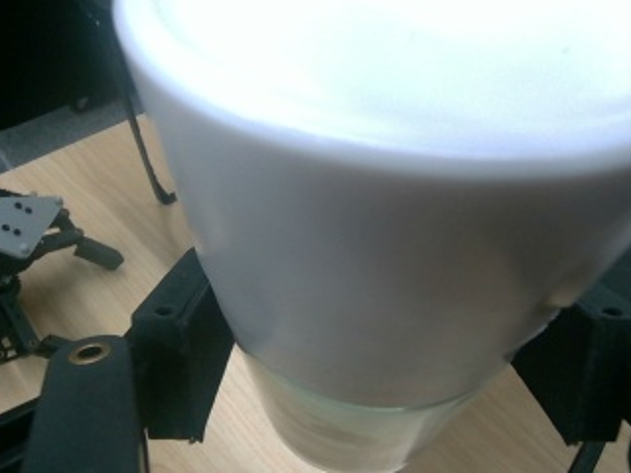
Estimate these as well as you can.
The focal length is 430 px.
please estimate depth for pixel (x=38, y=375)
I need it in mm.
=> About 347 mm
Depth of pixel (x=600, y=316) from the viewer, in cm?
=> About 6.9 cm
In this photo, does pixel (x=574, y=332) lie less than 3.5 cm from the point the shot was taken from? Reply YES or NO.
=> NO
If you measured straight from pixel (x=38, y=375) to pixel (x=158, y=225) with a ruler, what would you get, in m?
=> About 0.174 m
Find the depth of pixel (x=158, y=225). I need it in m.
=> About 0.456 m
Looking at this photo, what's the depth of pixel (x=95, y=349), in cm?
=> About 6.7 cm
